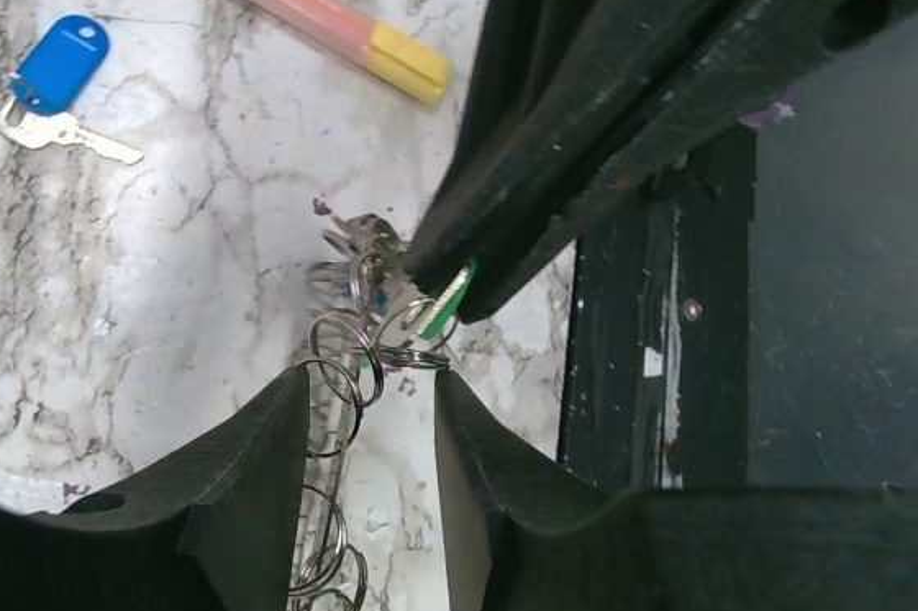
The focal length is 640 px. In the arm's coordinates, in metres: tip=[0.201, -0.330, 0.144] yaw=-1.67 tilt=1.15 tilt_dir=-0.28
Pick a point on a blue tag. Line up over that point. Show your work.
Blue tag: at (71, 53)
Where the gripper would land: (269, 419)
Offset right in the picture: about -0.090 m
Offset up in the picture: about 0.145 m
Picture right, in the arm's axes = (cos(yaw), sin(yaw)) = (cos(-1.67), sin(-1.67)) = (-0.099, -0.995)
Picture up, in the arm's axes = (-sin(yaw), cos(yaw)) = (0.995, -0.099)
Move = offset right * picture right + offset up * picture up = -0.090 * (-0.099, -0.995) + 0.145 * (0.995, -0.099) = (0.153, 0.075) m
Goal = tip + move = (0.201, -0.330) + (0.153, 0.075) = (0.354, -0.255) m
Distance to move = sqrt(0.153^2 + 0.075^2) = 0.170 m
Lined up before moving (within 0.02 m)? 0.170 >= 0.02, so no
